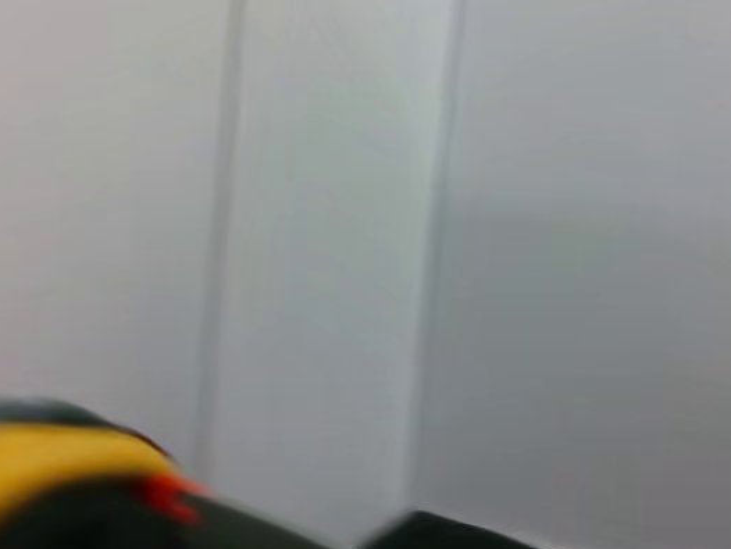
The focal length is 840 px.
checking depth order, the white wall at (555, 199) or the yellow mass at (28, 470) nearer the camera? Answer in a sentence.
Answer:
The yellow mass is the nearer one.
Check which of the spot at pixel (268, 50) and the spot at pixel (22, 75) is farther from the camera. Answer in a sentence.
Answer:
The more distant is the spot at pixel (268, 50).
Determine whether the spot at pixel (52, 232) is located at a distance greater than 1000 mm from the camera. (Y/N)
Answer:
N
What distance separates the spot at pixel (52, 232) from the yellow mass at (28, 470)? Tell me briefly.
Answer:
Around 183 mm, point to point.
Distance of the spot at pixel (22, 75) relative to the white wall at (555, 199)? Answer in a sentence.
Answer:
They're about 531 mm apart.
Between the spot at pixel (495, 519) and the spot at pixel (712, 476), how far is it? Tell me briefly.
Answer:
About 217 mm.
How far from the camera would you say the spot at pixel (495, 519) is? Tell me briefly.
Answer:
889 mm or so.
